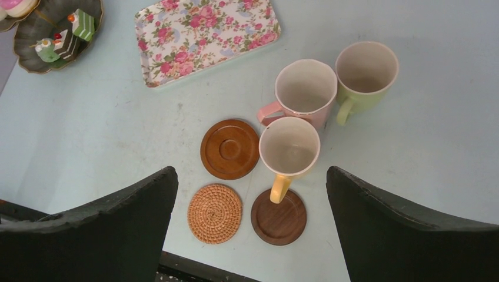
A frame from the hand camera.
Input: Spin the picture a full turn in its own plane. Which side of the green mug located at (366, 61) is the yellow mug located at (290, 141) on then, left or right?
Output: left
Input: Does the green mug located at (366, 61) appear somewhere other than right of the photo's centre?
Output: no
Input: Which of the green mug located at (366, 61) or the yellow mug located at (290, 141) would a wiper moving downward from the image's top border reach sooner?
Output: the green mug
